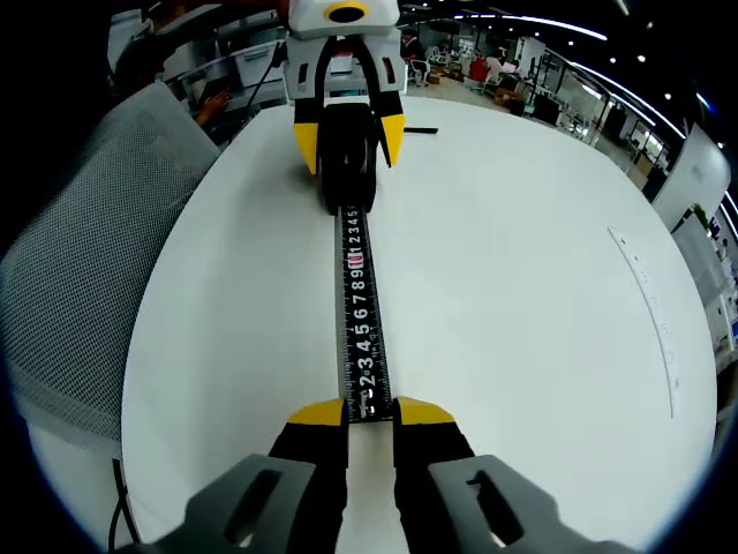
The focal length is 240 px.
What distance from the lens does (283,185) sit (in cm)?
22.8

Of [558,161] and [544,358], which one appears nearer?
[544,358]

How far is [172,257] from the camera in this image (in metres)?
0.178

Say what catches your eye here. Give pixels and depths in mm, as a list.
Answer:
- blade (360, 313): 144 mm

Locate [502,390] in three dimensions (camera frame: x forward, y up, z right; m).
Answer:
(0.125, -0.065, 0.080)

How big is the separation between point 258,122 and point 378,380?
1.591 feet

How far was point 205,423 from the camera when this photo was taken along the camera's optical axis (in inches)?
4.26

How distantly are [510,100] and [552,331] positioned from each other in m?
4.440

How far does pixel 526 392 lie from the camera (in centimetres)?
12.3

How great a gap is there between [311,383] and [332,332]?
0.111 feet

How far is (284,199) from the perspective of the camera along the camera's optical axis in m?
0.215

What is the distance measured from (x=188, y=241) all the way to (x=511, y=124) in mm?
633

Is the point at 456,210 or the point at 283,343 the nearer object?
the point at 283,343

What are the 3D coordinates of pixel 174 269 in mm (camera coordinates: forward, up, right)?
(170, 15, -183)

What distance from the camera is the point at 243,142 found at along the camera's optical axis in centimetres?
30.4

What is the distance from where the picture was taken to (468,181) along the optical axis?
0.238 m

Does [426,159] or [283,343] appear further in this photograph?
[426,159]

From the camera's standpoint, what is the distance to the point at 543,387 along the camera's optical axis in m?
0.124
